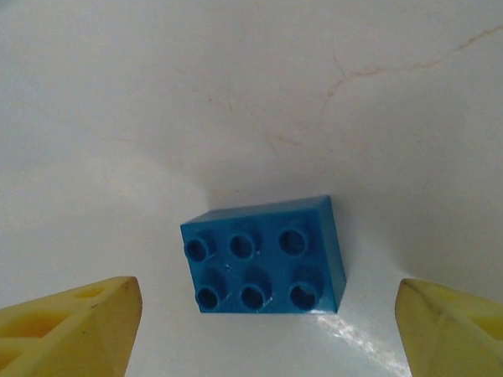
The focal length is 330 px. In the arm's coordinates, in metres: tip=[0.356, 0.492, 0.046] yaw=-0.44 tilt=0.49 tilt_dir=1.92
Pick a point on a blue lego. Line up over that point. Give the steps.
Blue lego: at (261, 259)
Spot straight below the gripper: (275, 284)
Error right in the picture ~ -0.005 m
Error up in the picture ~ 0.008 m
Picture right, in the arm's axes = (cos(yaw), sin(yaw)) = (cos(-0.44), sin(-0.44)) = (0.905, -0.426)
Picture up, in the arm's axes = (-sin(yaw), cos(yaw)) = (0.426, 0.905)
Move = error right * picture right + error up * picture up = -0.005 * (0.905, -0.426) + 0.008 * (0.426, 0.905) = (-0.001, 0.009) m
Goal = tip + move = (0.356, 0.492) + (-0.001, 0.009) = (0.355, 0.501) m
Distance to move = sqrt((-0.001)**2 + 0.009**2) = 0.009 m
Lined up before moving (within 0.02 m)? 0.009 < 0.02, so yes
